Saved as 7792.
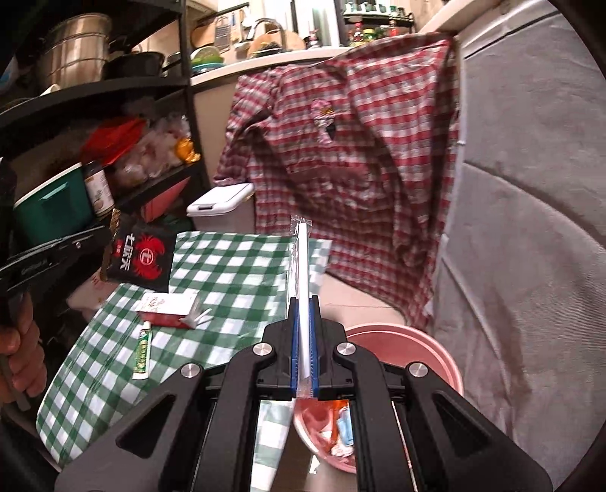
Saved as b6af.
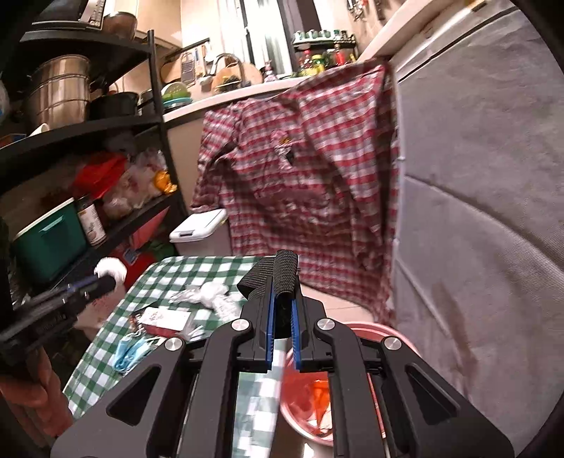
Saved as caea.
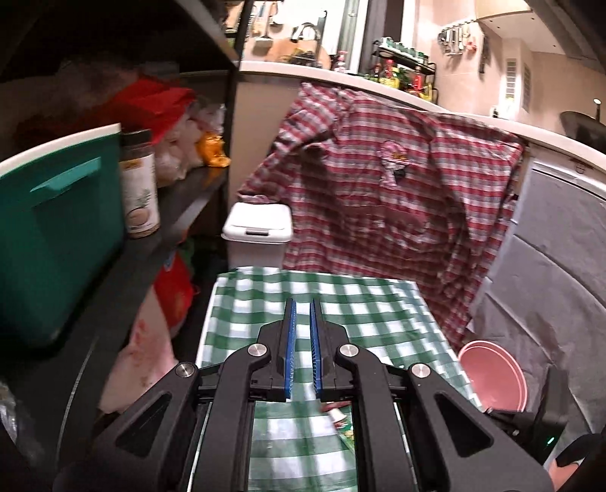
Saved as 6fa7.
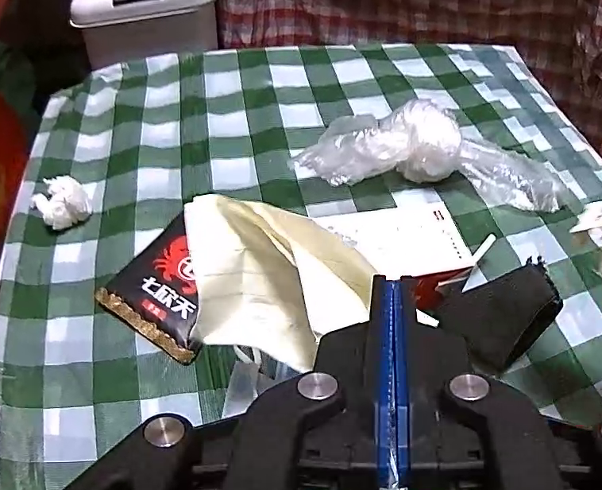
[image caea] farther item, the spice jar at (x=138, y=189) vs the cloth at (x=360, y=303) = cloth
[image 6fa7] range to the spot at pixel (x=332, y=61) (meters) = 0.436
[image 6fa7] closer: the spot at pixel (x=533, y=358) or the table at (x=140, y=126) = spot at pixel (x=533, y=358)
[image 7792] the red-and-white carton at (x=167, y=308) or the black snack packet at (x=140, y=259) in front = black snack packet
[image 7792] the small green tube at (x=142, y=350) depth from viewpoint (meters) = 0.295
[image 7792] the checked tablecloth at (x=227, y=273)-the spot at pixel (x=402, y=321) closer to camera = checked tablecloth at (x=227, y=273)
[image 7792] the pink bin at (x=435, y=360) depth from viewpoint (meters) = 0.299
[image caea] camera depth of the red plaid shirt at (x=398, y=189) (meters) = 0.691
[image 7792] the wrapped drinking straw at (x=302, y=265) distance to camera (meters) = 0.129
